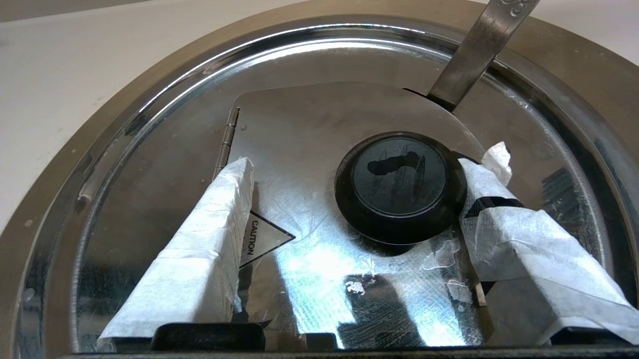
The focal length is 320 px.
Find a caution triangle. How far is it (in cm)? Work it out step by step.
Pixel: (262, 237)
Opposite edges: (249, 264), (273, 223)
Size in pixels = sqrt((273 - 249)^2 + (264 - 223)^2) = 48 px
True size: about 1.7 cm
Distance from the camera = focal length * true size / size in pixels = 320 * 1.7 / 48 = 11.3 cm
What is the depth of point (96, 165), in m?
0.159
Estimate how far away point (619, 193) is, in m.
0.118
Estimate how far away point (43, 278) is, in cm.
13.1
